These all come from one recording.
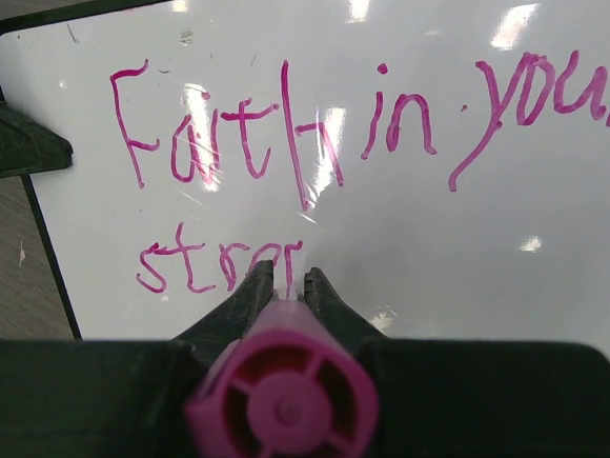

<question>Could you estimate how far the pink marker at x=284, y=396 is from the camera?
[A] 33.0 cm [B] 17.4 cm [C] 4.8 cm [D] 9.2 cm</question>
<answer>[C]</answer>
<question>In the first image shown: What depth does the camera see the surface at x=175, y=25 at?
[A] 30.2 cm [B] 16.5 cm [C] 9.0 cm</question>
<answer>[B]</answer>
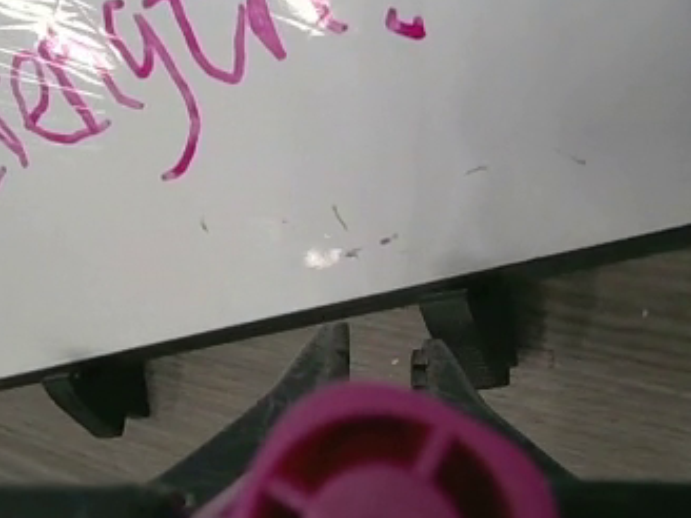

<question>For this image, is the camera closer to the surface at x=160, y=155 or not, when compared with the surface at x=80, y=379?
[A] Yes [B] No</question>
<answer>[A]</answer>
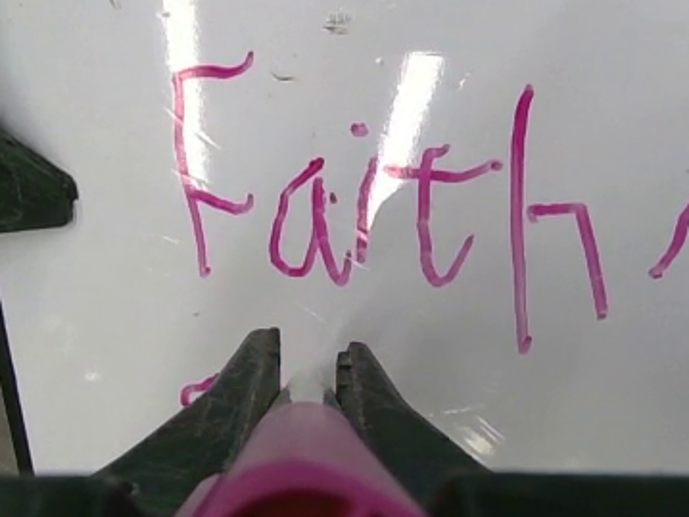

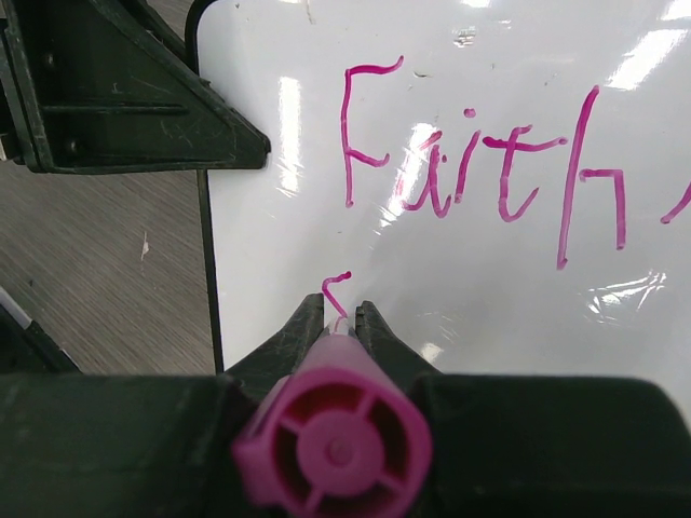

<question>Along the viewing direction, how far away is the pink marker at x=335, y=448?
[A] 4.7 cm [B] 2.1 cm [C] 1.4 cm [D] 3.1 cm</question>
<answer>[A]</answer>
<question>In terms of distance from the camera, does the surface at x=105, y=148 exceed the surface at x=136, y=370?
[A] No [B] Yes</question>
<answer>[A]</answer>
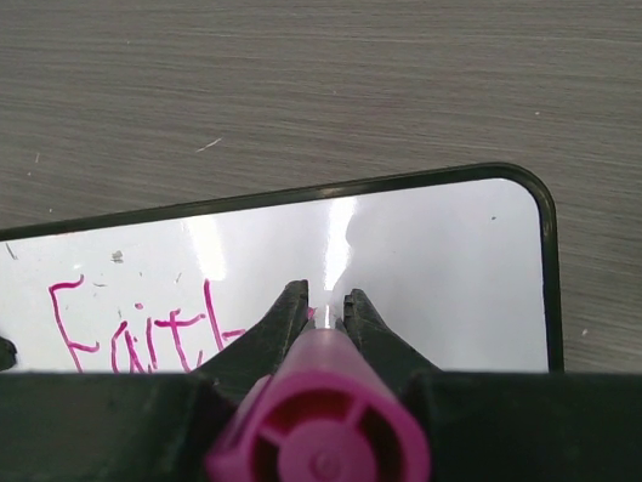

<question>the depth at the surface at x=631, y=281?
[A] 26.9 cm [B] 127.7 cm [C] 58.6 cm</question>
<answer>[A]</answer>
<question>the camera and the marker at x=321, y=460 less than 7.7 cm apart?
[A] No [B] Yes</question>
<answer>[B]</answer>
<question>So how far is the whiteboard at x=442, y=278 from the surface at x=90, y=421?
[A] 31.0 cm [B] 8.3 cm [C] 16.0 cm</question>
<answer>[C]</answer>
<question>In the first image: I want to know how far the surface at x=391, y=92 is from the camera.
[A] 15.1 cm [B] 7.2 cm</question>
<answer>[A]</answer>
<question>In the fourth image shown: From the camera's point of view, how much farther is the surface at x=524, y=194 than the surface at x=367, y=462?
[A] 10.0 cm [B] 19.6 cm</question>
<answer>[A]</answer>
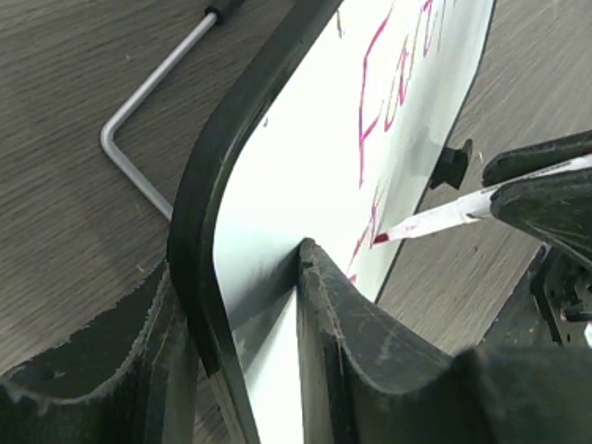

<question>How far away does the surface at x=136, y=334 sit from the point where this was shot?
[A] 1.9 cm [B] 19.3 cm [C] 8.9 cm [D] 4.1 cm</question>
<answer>[C]</answer>
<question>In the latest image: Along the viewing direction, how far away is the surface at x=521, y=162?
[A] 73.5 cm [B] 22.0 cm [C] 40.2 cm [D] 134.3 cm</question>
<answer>[B]</answer>
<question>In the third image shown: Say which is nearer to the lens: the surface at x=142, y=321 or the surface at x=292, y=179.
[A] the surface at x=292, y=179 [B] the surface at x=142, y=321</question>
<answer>[A]</answer>
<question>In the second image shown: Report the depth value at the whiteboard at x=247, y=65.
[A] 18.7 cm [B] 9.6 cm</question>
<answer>[A]</answer>
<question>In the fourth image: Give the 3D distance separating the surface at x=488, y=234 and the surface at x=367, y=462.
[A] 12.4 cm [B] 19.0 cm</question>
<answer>[A]</answer>
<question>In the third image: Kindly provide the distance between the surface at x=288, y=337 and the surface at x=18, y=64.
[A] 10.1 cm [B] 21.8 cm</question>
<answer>[A]</answer>
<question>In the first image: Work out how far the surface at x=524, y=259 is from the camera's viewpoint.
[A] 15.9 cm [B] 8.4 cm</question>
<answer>[A]</answer>
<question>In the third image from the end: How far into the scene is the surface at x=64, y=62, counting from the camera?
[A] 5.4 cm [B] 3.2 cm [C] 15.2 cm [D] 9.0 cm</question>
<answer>[C]</answer>
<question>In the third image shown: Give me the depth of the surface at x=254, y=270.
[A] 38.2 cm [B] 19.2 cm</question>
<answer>[B]</answer>
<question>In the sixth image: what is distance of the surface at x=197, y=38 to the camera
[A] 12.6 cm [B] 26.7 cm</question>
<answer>[B]</answer>
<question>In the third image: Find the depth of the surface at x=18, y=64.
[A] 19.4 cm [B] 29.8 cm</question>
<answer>[A]</answer>
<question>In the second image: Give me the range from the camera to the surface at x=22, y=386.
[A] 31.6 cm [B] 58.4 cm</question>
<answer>[A]</answer>
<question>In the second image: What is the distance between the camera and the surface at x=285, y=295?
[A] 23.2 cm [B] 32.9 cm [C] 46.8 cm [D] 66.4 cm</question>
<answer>[A]</answer>
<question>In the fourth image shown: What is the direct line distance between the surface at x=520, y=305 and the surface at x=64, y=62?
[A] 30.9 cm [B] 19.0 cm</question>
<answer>[B]</answer>
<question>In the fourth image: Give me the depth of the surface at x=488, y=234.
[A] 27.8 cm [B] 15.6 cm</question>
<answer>[B]</answer>
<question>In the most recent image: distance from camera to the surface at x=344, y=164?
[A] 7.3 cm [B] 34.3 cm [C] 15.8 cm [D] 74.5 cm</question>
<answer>[C]</answer>
